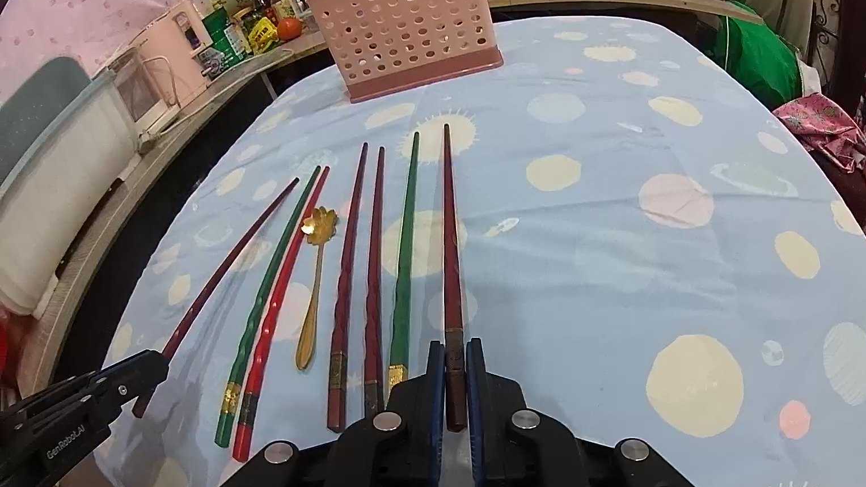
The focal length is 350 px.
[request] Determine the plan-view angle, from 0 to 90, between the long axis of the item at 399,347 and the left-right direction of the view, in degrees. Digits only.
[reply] 85
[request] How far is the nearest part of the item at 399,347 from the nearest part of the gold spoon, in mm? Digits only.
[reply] 45
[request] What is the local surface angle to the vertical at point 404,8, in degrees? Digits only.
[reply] 1
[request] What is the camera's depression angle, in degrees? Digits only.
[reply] 45
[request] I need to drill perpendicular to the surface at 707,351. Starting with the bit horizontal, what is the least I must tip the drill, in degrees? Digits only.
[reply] 90
